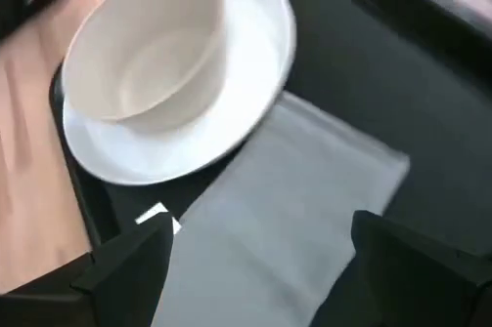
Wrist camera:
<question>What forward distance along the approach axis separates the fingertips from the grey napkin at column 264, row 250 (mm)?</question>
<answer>119</answer>
